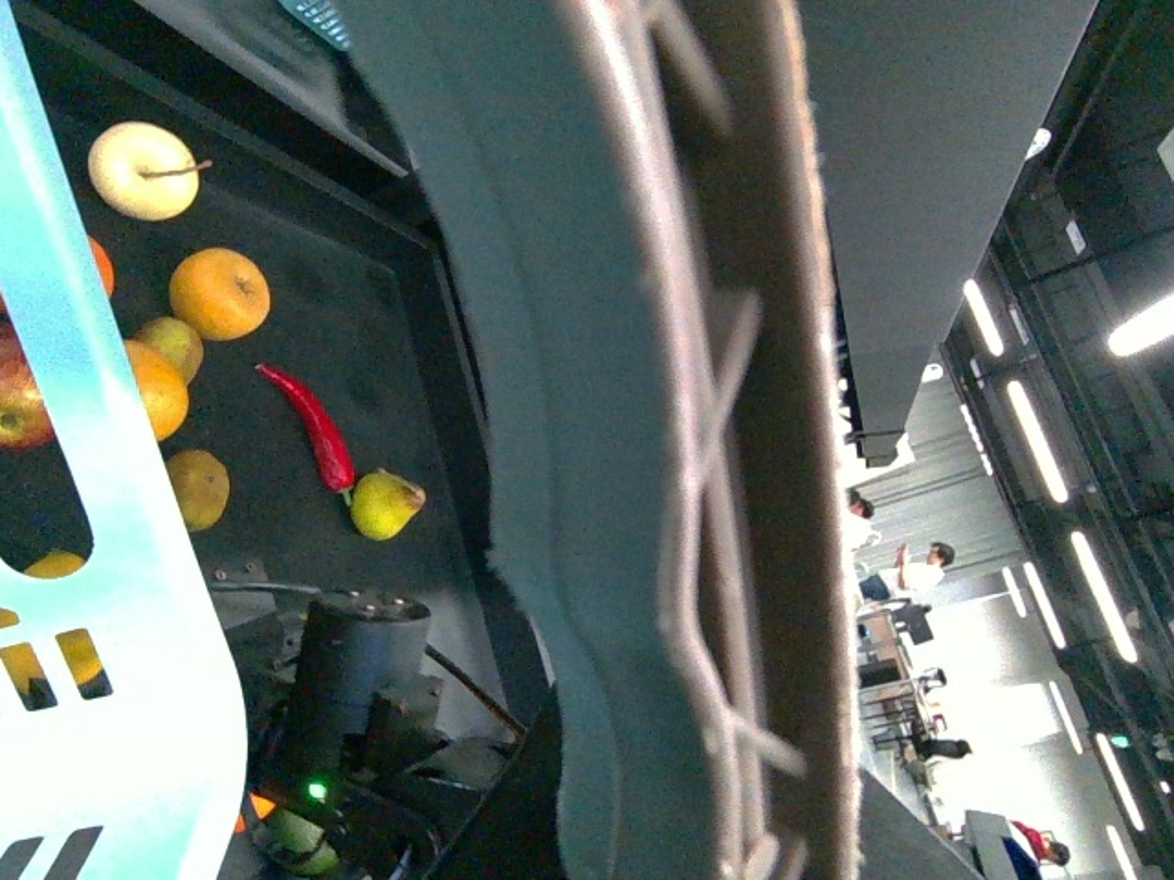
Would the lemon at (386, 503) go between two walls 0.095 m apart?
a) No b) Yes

b

